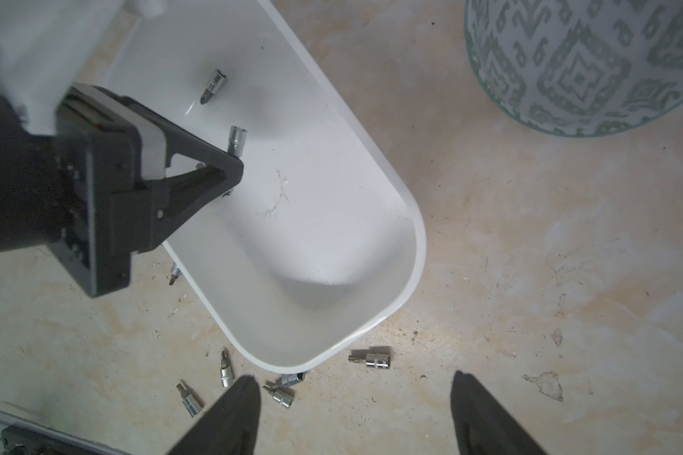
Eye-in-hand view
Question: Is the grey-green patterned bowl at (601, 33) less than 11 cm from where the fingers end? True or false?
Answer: False.

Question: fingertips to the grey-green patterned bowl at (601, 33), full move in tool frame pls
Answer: Right: 14.4 cm, then up: 10.4 cm, then forward: 13.5 cm.

